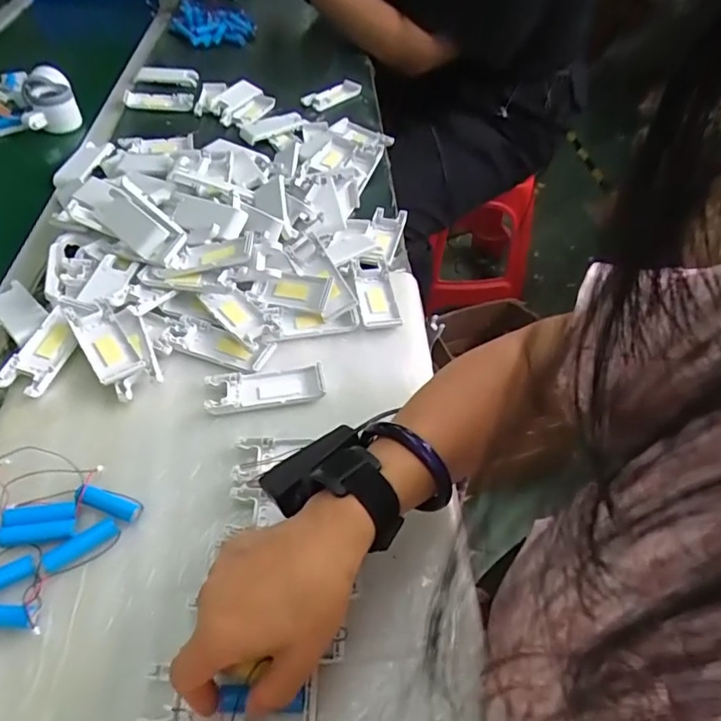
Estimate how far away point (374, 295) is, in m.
0.561
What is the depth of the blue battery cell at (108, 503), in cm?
40.7
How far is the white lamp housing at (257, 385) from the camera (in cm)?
47.5
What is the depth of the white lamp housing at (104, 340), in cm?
49.8
